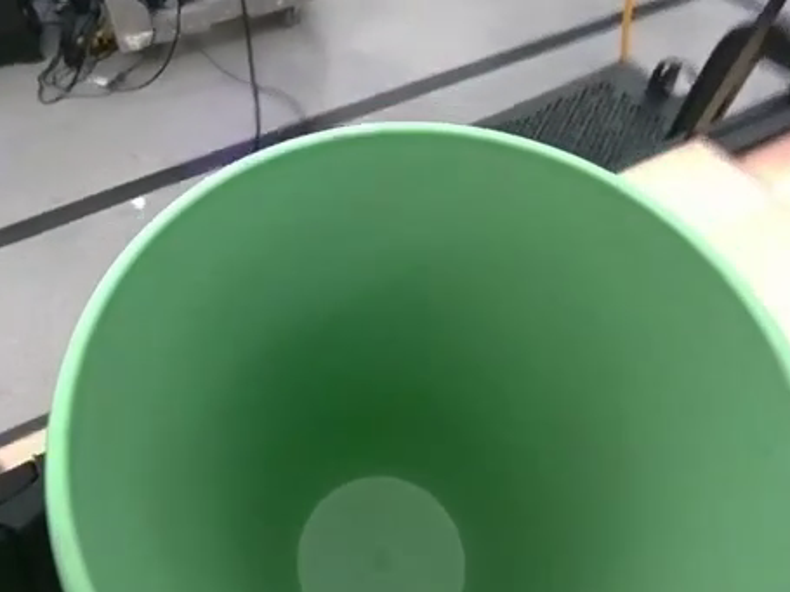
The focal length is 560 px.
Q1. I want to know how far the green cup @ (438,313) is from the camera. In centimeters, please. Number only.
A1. 11.1

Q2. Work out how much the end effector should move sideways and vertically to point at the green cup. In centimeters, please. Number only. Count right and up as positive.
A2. [+0.7, +1.8]

